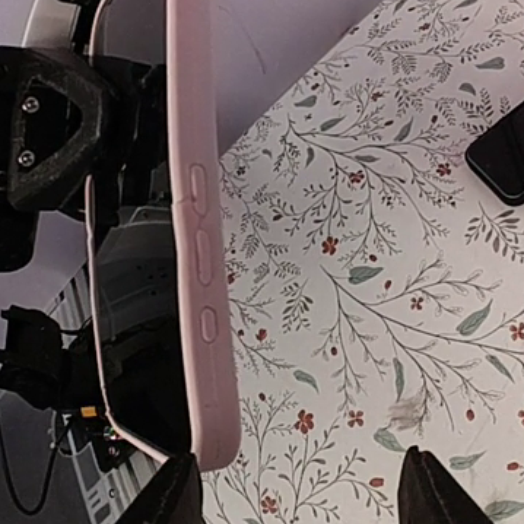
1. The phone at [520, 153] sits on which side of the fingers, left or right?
right
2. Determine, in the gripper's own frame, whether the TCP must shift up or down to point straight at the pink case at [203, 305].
up
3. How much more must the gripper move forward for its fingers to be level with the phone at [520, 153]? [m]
roughly 0.307 m
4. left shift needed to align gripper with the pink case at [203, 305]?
yes
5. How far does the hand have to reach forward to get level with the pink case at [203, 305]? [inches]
roughly 0.8 in
